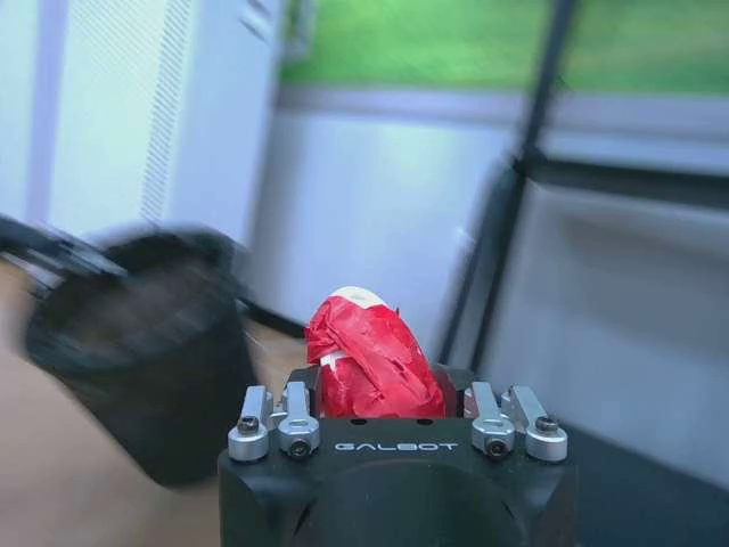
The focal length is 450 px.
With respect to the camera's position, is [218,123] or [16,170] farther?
[16,170]

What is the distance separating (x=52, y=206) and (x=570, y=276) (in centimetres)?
134.7

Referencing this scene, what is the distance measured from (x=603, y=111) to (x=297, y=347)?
3.203ft

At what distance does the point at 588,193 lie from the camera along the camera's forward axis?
90.3 cm

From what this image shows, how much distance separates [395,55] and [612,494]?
1.09 meters

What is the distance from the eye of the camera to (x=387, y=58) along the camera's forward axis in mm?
1193

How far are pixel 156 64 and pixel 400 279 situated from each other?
75.8cm

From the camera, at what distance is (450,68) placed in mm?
1101

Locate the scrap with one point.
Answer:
[375,357]

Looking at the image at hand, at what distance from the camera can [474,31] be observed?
3.497 ft

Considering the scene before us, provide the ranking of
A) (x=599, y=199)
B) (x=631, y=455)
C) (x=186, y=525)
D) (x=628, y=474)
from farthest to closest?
(x=599, y=199) > (x=631, y=455) > (x=628, y=474) > (x=186, y=525)

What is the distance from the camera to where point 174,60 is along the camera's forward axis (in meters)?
0.94

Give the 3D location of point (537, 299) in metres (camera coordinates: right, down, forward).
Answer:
(0.406, 0.049, 1.009)

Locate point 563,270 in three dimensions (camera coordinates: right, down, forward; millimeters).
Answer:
(451, -15, 978)

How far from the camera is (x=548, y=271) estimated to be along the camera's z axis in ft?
3.26

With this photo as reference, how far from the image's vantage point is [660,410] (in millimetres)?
887

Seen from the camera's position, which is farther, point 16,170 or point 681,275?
point 16,170

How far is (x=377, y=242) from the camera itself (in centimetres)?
122.9
